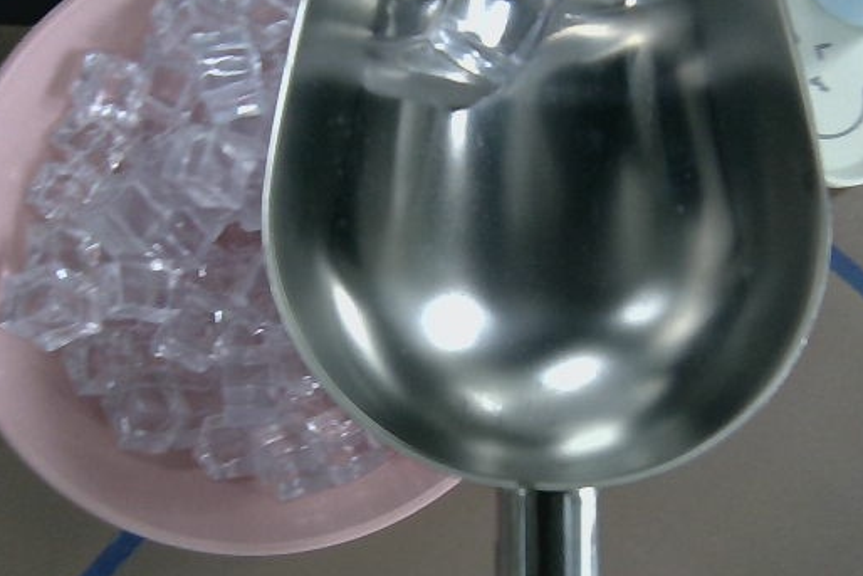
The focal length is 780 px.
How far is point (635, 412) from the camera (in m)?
0.133
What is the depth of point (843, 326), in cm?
35.5
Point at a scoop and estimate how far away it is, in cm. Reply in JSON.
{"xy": [551, 284], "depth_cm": 14.4}
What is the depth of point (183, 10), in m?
0.259
